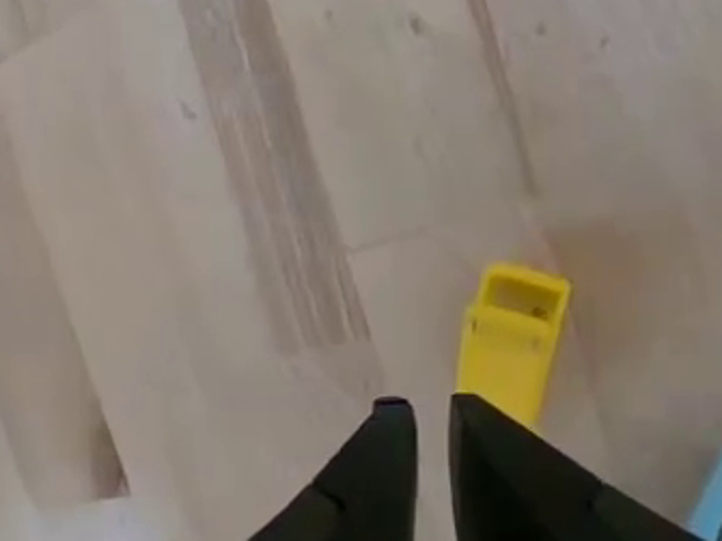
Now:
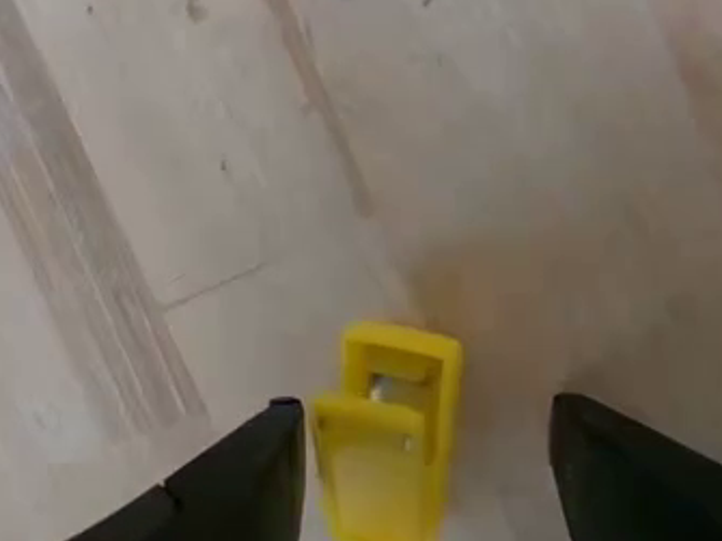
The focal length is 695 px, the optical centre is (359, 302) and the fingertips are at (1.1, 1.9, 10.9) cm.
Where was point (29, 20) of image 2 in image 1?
[276, 18]
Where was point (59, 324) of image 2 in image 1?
[254, 253]
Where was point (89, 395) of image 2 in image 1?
[270, 314]
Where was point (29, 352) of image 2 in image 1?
[224, 275]
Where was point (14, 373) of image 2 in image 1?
[207, 291]
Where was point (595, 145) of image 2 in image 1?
[715, 162]
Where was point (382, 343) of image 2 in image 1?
[516, 278]
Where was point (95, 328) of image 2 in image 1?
[285, 260]
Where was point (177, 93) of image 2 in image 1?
[390, 87]
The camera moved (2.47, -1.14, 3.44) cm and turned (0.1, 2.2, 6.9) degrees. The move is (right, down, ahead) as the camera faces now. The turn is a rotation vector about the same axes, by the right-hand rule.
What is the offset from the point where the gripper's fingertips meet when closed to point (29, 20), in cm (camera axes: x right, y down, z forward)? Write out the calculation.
Same point in image 1: (276, 18)
Lens distortion: small
Without the rotation = (276, 18) rotated by (-0.1, -2.2, -6.9) degrees = (215, 31)
Disparity in x = 215 - 29 = 186 px
Pixels from centre = 215 - 359 = -144 px
Depth = (focal length * move right - pixels from centre * move ahead) / disparity = (695 * 2.47 - (-144) * 3.44) / 186 = (1716.65 - (-495.36)) / 186 = 2212.01 / 186 = 11.9 cm
Right of the camera = (x - centre x) * depth / focal length = (29 - 359) * 11.9 / 695 = -5.7 cm
Down from the camera = (y - centre y) * depth / focal length = (20 - 302) * 11.9 / 695 = -4.8 cm
Offset = (right, down, depth) - fingertips = (-5.7, -4.8, 11.9) - (1.1, 1.9, 10.9) = (-6.8, -6.7, 1.0) cm
Between the fingers? no
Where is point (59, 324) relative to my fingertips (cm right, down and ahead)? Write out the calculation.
Same point in image 1: (254, 253)
Lens distortion: small
Without the rotation = (254, 253) rotated by (-0.1, -2.2, -6.9) degrees = (222, 269)
Disparity in x = 222 - 59 = 163 px
Pixels from centre = 222 - 359 = -137 px
Depth = (focal length * move right - pixels from centre * move ahead) / disparity = (695 * 2.47 - (-137) * 3.44) / 163 = (1716.65 - (-471.28)) / 163 = 2187.93 / 163 = 13.4 cm
Right of the camera = (x - centre x) * depth / focal length = (59 - 359) * 13.4 / 695 = -5.8 cm
Down from the camera = (y - centre y) * depth / focal length = (324 - 302) * 13.4 / 695 = 0.4 cm
Offset = (right, down, depth) - fingertips = (-5.8, 0.4, 13.4) - (1.1, 1.9, 10.9) = (-6.9, -1.5, 2.5) cm
Between the fingers? no
